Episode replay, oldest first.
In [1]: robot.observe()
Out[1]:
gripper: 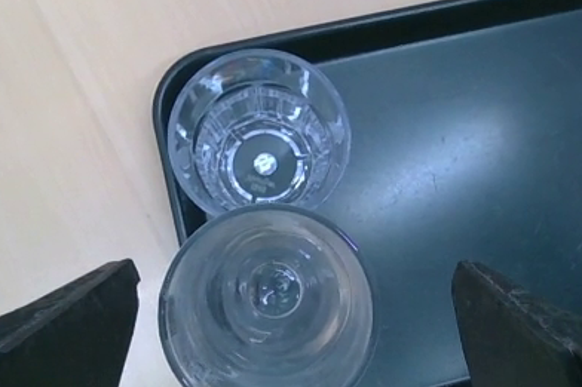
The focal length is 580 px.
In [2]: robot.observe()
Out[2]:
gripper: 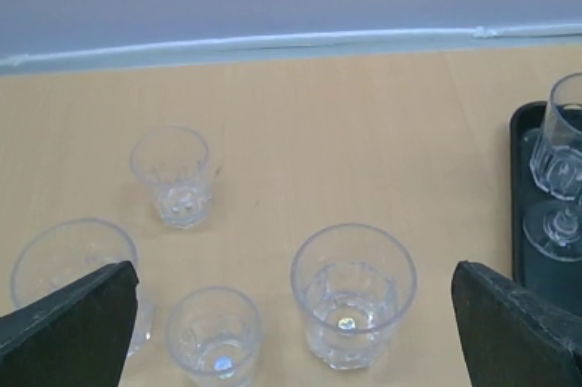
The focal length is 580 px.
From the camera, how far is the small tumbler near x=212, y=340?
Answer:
Roughly 0.437 meters
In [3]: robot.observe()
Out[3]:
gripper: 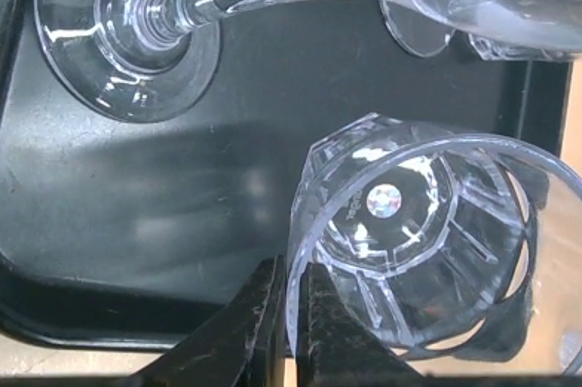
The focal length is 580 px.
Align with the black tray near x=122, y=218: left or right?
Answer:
Left
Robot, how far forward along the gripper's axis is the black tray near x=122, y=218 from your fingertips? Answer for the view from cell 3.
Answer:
Roughly 0.035 meters
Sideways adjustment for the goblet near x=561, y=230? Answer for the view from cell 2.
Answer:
Right: 0.220 meters
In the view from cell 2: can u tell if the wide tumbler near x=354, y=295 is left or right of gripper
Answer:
Right
